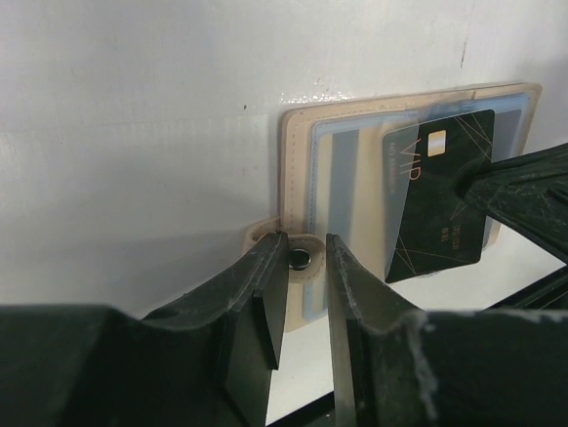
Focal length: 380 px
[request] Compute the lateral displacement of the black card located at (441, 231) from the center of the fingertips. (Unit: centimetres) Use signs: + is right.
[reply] 6.9
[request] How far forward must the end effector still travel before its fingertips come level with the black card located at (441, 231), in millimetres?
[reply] 30
